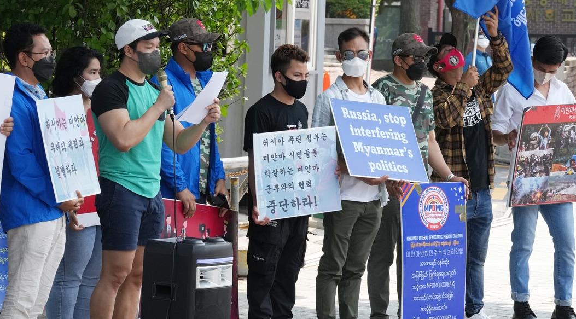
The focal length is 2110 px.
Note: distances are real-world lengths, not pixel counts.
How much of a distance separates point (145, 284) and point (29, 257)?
1.98ft

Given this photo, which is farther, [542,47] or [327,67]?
[327,67]

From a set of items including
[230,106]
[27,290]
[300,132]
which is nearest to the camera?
[27,290]

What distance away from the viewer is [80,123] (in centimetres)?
1132

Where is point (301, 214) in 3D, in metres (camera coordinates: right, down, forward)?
(0.08, 0.34, 13.02)

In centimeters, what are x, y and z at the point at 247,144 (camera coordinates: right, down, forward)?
(-25, -10, 1313)

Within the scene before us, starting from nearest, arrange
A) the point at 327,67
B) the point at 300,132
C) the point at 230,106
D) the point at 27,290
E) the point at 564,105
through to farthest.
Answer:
the point at 27,290
the point at 300,132
the point at 564,105
the point at 230,106
the point at 327,67

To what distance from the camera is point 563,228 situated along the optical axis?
51.1 feet

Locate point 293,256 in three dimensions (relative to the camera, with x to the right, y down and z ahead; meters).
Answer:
(0.03, 0.62, 13.49)

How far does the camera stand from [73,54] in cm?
1238

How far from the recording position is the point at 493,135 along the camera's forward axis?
15.7 metres

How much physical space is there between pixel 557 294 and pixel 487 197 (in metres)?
1.09

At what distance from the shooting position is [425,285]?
14.0 meters

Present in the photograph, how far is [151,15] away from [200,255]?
17.7 ft

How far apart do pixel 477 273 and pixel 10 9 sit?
12.8ft

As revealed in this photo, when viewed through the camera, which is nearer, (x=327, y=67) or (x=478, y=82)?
(x=478, y=82)

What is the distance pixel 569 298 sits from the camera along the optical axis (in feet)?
51.1

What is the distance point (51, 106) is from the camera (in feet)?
35.9

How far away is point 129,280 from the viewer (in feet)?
39.7

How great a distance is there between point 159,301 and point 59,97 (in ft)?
4.25

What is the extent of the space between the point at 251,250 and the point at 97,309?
166 centimetres

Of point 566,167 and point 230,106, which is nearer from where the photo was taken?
point 566,167

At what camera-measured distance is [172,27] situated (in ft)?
43.3
